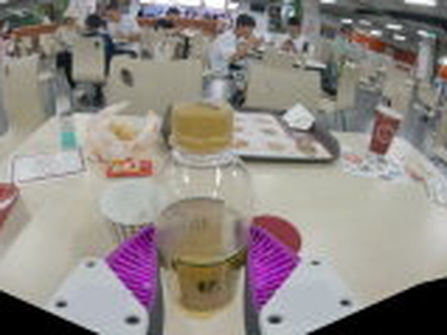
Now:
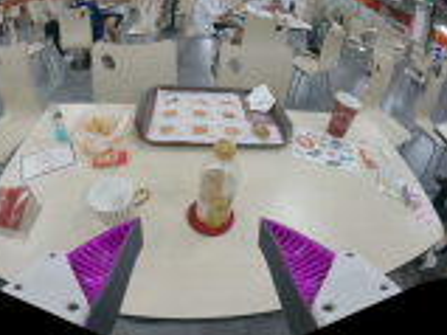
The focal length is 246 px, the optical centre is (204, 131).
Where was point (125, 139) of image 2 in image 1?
[148, 149]
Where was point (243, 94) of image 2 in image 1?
[277, 114]
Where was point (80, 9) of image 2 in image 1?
[94, 39]
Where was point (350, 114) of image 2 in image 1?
[394, 126]
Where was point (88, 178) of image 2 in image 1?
[100, 188]
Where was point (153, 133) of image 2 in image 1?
hidden
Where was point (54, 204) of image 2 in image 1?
[49, 214]
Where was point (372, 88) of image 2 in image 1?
hidden
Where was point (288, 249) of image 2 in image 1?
on the gripper
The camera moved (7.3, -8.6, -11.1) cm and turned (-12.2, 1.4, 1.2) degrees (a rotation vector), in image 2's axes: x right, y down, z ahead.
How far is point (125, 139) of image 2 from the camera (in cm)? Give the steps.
Same point in image 1: (148, 149)
Lens distortion: small
Corrected for the turn = (148, 149) rotated by (12.2, -1.4, -1.2) degrees = (141, 98)
Parallax in y = 98 - 139 = -41 px
Pixels from centre = 98 - 131 = -33 px
Depth = (focal length × move down - pixels from centre × move ahead) / parallax = (246 × (-8.6) - (-33) × (-11.1)) / (-41) = (-2115.6 - 366.3) / (-41) = -2481.9 / (-41) = 60.5 cm
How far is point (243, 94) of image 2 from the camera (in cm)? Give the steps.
Same point in image 1: (277, 114)
Lens distortion: small
Corrected for the turn = (277, 114) rotated by (12.2, -1.4, -1.2) degrees = (272, 59)
Parallax in y = 59 - 94 = -35 px
Pixels from centre = 59 - 131 = -72 px
Depth = (focal length × move down - pixels from centre × move ahead) / parallax = (246 × (-8.6) - (-72) × (-11.1)) / (-35) = (-2115.6 - 799.2) / (-35) = -2914.8 / (-35) = 83.3 cm
